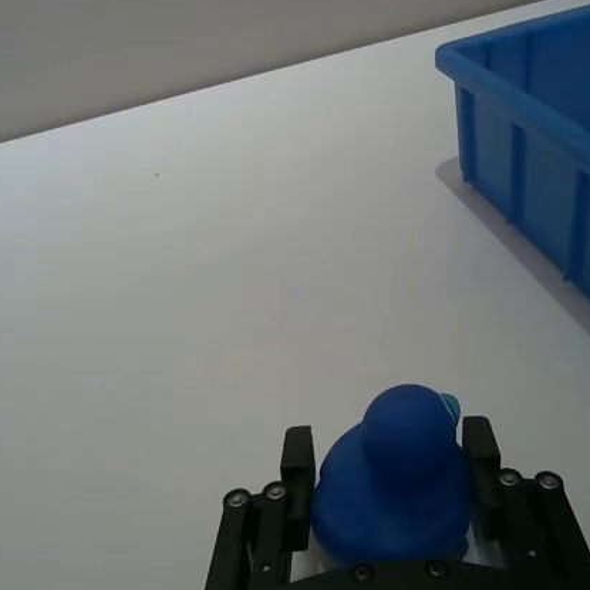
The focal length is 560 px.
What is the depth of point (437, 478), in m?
0.153
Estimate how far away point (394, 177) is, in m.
0.313
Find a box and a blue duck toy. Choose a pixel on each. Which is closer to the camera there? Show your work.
Box: pixel (569, 30), depth ≈ 28.0 cm
Blue duck toy: pixel (391, 494), depth ≈ 15.2 cm
Depths: 15.2 < 28.0
Answer: blue duck toy
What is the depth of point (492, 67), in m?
0.275
